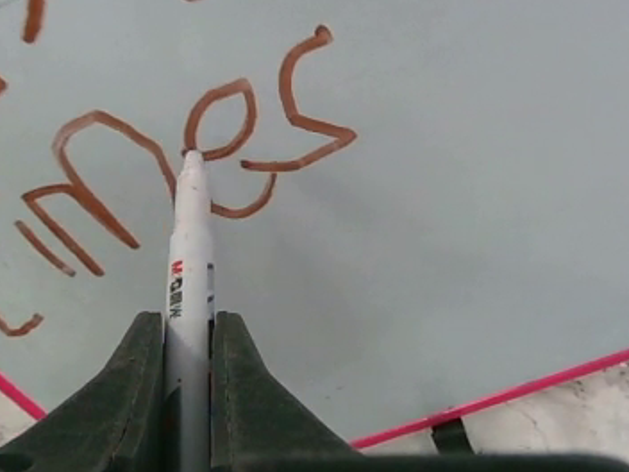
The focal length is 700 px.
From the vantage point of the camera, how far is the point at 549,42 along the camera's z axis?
19.2 cm

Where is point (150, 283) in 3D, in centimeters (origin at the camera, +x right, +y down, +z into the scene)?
(-5.3, 1.5, 22.4)

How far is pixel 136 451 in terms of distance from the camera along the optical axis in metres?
0.07

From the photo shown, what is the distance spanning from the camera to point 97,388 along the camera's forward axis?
0.308ft

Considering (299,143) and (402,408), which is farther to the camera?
(402,408)

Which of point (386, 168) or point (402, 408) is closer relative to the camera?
point (386, 168)

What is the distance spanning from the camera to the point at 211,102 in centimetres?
18.6

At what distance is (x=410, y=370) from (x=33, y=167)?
15.8 centimetres

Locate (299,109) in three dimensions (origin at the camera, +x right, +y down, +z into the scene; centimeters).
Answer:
(-0.4, -3.4, 19.2)

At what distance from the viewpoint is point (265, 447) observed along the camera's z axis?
0.258ft

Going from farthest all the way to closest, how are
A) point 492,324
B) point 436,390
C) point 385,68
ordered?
point 436,390 > point 492,324 > point 385,68

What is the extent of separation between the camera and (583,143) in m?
0.21

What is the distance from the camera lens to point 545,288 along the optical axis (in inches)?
9.94

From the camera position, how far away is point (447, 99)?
19.8 cm

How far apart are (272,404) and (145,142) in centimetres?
11.5

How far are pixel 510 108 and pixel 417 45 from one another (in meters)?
0.04

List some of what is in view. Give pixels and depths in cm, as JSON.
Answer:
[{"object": "white marker", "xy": [188, 260], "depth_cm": 14.7}]
